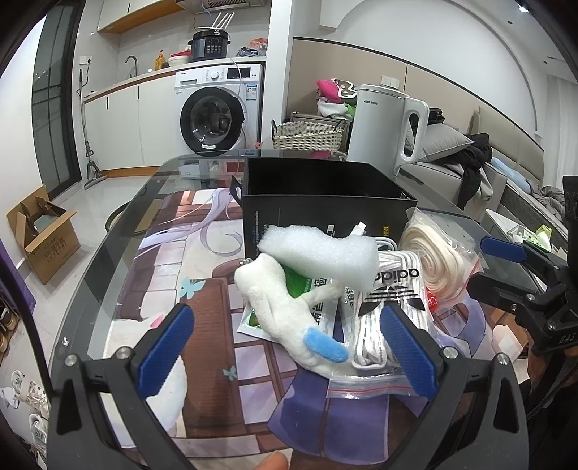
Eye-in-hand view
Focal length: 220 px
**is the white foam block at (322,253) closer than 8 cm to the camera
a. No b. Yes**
a

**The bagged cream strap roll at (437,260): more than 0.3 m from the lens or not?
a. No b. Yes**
a

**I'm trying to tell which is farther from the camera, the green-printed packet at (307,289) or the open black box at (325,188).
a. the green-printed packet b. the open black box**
b

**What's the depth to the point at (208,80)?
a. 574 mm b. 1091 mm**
b

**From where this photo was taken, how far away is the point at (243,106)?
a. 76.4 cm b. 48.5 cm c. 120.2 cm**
c

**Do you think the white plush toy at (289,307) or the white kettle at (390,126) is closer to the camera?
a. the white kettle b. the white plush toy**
b

